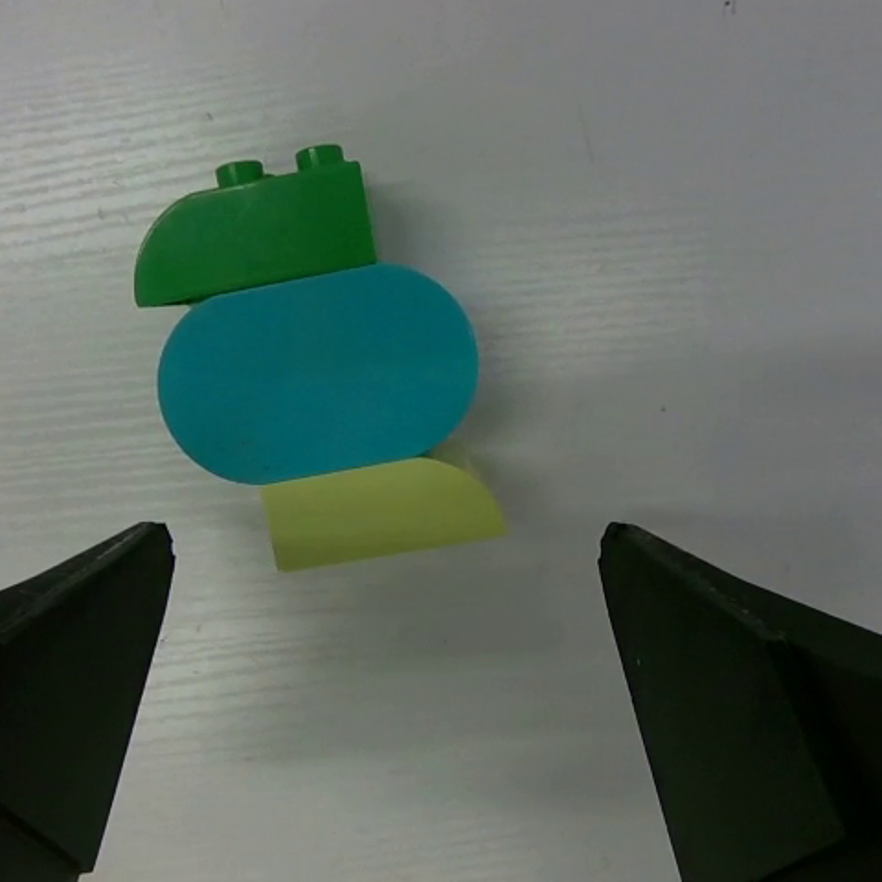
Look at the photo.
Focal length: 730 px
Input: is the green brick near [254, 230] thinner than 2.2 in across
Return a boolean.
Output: True
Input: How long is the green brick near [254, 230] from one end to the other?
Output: The physical length of the green brick near [254, 230] comes to roughly 1.7 in.
